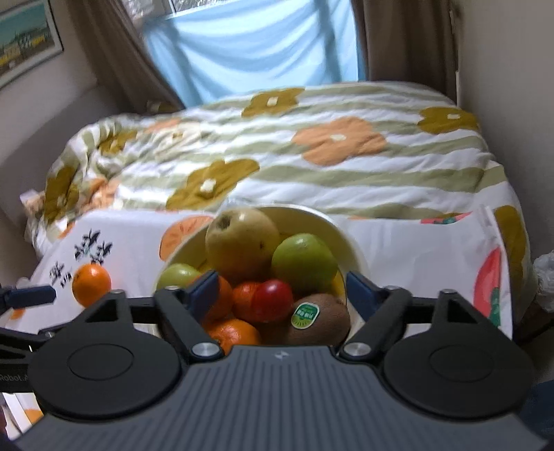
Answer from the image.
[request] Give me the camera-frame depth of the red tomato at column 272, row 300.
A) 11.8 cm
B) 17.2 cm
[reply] B
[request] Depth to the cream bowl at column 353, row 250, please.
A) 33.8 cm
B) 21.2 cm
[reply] B
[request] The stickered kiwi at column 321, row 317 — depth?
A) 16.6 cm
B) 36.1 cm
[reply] A
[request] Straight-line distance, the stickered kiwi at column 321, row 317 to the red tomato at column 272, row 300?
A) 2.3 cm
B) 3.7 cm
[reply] B
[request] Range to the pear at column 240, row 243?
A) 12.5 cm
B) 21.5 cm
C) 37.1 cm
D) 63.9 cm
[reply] B
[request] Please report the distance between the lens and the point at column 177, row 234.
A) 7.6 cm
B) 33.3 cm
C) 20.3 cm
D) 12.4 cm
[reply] B
